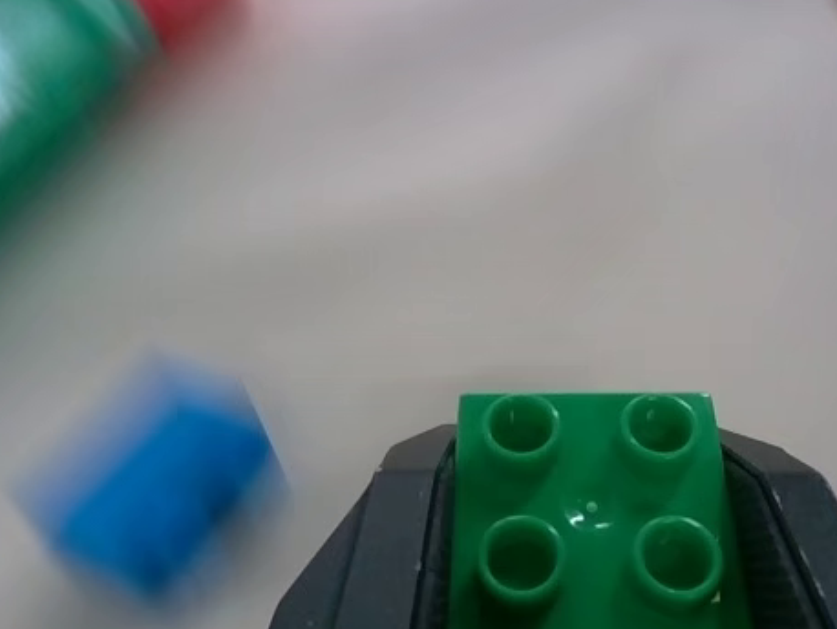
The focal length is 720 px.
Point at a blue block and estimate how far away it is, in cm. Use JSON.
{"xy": [132, 496], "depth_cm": 11.2}
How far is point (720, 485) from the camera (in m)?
0.084
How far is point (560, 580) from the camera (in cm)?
7.8
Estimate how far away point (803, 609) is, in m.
0.064
